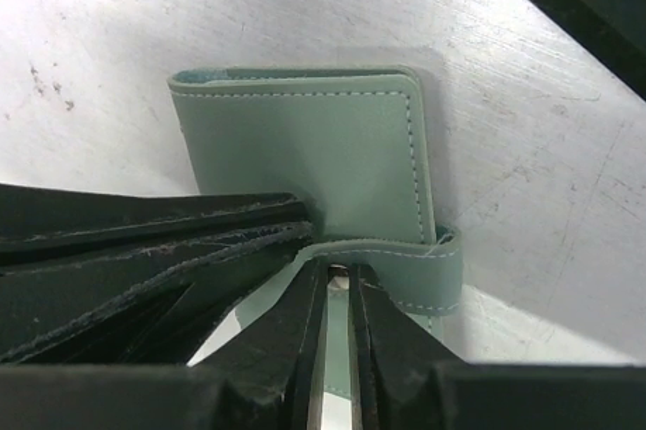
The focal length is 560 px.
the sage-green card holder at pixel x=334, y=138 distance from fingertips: 0.037 m
